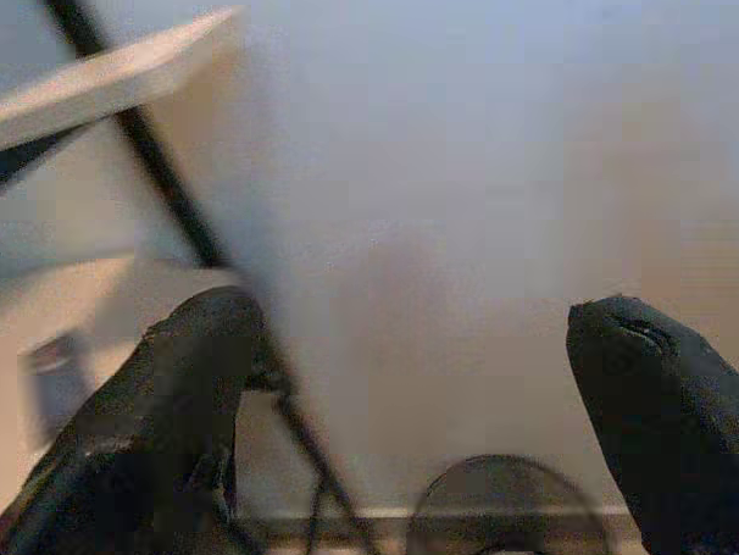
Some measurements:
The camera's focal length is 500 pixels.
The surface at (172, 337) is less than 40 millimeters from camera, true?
no

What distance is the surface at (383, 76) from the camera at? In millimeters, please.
413

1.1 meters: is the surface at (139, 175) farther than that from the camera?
no

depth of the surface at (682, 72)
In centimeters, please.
37.7

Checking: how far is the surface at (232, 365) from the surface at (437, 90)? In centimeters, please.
37.9

